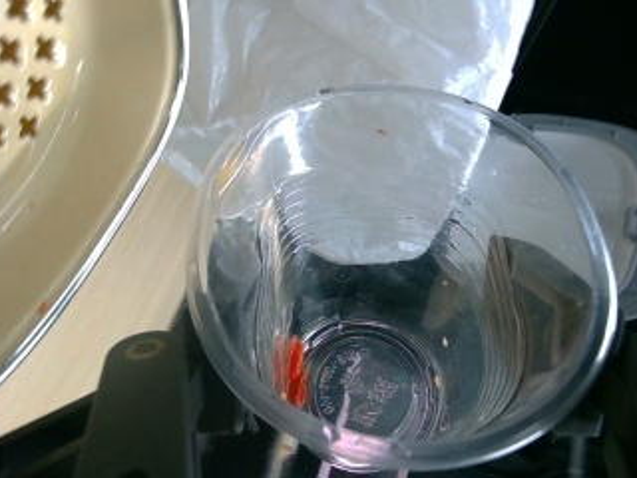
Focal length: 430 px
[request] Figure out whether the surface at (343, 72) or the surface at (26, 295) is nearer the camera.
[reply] the surface at (26, 295)
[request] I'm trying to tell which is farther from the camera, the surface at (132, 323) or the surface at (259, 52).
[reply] the surface at (132, 323)
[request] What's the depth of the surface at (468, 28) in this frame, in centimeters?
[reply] around 32.8 centimeters
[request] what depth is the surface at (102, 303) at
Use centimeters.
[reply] around 39.2 centimeters
